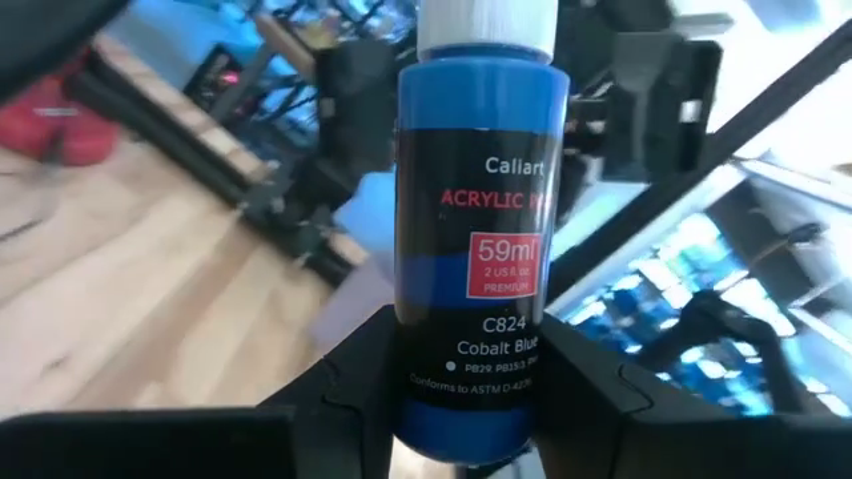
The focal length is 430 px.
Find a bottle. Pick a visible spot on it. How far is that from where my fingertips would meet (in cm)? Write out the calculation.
Where the fingertips would meet: at (468, 319), depth ≈ 11.0 cm
Bottle: at (483, 91), depth ≈ 7.4 cm
Forward = object depth - fingertip depth = 7.4 - 11.0 = -3.6 cm
Right of the fingertips ≈ -0.1 cm
Down from the fingertips ≈ -4.5 cm
Total distance = sqrt(forward^2 + right^2 + down^2) = sqrt((-3.6)^2 + (-0.1)^2 + (-4.5)^2) = 5.8 cm
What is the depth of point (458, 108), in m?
0.075
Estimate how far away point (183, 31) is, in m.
3.170
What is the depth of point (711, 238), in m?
4.257
